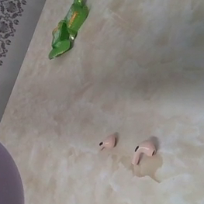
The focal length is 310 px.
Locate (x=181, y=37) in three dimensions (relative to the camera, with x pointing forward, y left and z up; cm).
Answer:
(34.5, -8.4, 6.9)

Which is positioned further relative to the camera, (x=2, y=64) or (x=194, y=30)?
(x=2, y=64)

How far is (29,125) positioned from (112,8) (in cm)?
26.2

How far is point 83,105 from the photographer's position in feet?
1.48

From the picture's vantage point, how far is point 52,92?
0.55m

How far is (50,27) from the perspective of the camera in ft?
2.25

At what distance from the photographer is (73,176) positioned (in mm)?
404

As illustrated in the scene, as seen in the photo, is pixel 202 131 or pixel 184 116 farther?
pixel 184 116

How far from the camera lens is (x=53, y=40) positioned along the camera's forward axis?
1.921ft

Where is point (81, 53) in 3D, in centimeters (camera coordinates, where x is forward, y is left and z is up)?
(51.6, 3.5, 8.0)

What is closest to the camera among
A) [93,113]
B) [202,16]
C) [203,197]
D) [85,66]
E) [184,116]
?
[203,197]

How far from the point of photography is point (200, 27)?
0.33 metres

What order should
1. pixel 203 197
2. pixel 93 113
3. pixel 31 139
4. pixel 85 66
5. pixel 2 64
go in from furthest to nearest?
pixel 2 64
pixel 31 139
pixel 85 66
pixel 93 113
pixel 203 197

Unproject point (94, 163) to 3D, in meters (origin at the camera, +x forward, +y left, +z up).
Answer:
(0.379, 0.010, -0.077)

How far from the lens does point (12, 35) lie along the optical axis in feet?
2.62

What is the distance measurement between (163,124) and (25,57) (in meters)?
0.53

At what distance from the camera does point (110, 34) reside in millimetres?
466

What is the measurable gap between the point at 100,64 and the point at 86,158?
145 mm

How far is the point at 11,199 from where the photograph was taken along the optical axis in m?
0.09

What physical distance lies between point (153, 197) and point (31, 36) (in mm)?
649

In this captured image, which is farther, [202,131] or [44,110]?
[44,110]

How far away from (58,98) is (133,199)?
26.1cm

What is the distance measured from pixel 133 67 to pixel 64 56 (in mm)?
213
